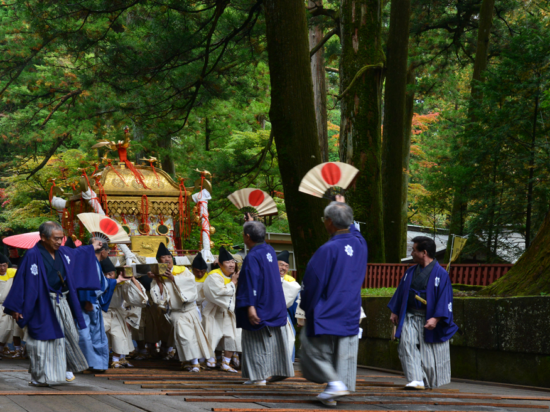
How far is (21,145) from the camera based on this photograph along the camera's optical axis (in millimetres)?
49297

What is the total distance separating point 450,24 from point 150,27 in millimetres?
14133

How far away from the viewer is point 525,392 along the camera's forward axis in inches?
483

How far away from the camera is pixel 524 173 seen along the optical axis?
28.3 m

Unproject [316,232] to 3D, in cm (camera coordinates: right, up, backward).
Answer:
(55, -36, -1715)

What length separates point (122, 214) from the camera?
80.1 feet

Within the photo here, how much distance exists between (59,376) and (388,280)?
10.5m

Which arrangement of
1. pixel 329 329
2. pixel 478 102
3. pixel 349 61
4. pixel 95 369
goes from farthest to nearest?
pixel 478 102 > pixel 349 61 > pixel 95 369 > pixel 329 329

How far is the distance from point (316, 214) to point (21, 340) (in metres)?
5.75

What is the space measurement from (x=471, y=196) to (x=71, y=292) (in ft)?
65.5

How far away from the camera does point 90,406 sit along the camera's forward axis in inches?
354

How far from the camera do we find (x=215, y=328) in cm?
1685

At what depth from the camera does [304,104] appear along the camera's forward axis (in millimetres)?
17115

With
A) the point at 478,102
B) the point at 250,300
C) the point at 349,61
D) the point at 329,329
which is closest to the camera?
the point at 329,329

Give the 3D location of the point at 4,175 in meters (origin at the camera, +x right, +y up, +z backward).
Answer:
(-11.47, 1.30, -53.72)

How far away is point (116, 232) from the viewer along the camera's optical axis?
48.5ft

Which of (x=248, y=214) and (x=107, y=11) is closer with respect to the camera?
(x=248, y=214)

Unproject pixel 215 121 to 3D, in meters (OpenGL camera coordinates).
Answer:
(-1.99, 2.82, -42.57)

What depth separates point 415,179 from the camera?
62583mm

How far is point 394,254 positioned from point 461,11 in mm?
10287

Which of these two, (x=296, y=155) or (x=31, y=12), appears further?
(x=31, y=12)

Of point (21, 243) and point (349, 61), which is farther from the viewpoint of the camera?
point (349, 61)

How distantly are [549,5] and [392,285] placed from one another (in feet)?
56.6
